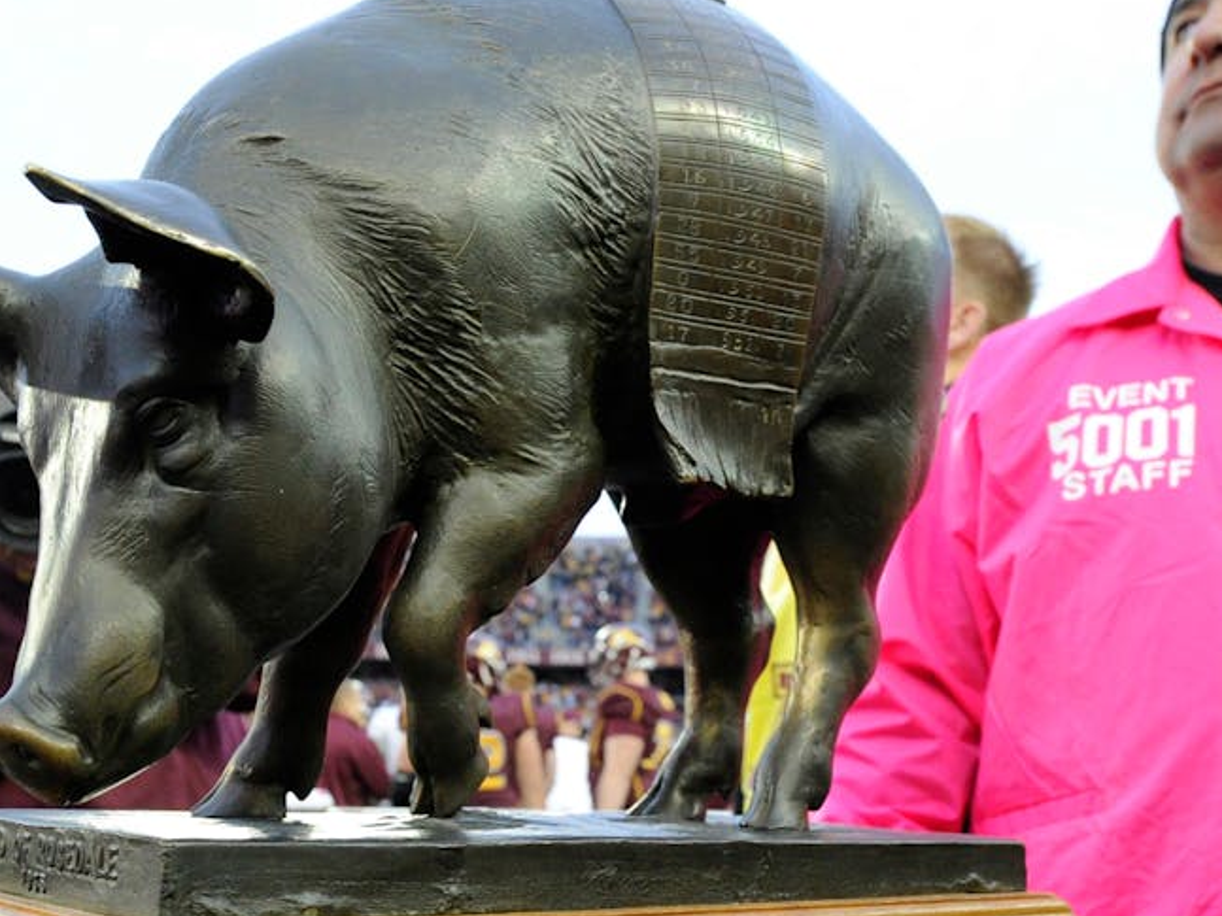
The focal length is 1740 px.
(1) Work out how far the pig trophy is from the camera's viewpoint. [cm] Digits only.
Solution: 84.2
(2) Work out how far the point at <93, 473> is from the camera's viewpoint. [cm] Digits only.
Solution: 76.2
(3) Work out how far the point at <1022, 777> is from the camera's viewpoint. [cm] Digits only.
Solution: 140.3
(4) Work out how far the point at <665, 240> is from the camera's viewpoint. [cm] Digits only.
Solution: 88.8
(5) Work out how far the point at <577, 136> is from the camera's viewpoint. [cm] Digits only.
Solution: 86.6
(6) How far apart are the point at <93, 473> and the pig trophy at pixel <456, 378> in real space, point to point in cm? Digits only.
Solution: 18.1
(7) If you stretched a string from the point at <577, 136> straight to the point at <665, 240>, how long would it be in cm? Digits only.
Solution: 6.8
